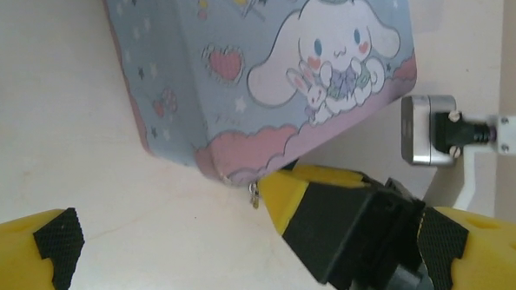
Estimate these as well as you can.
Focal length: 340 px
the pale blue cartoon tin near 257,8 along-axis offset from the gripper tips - 0.075 m
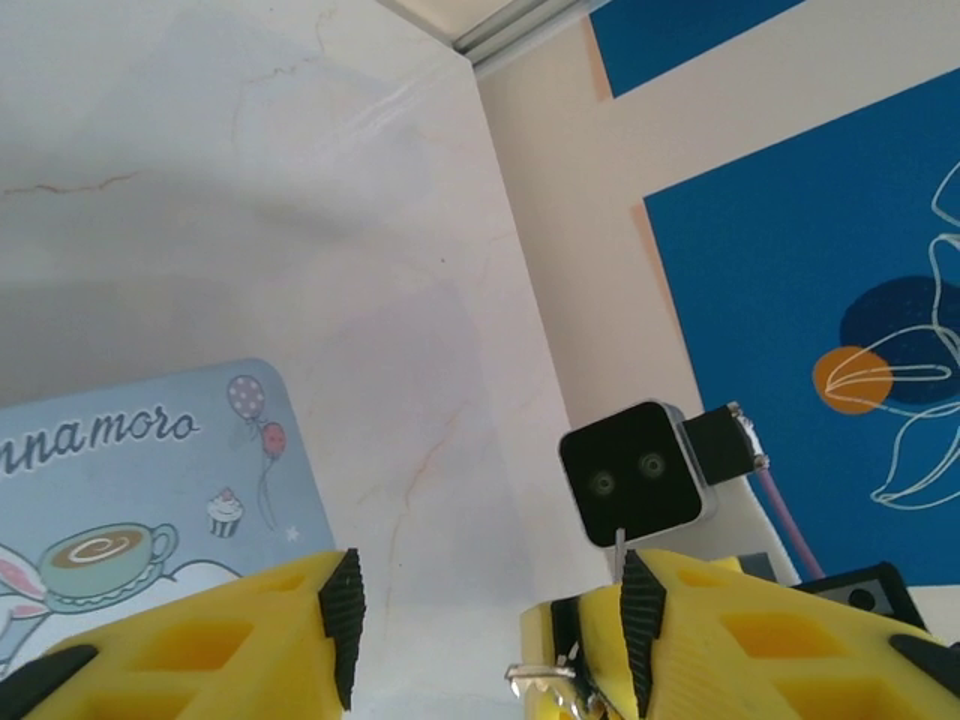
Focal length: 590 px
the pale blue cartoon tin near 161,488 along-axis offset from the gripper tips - 0.082 m
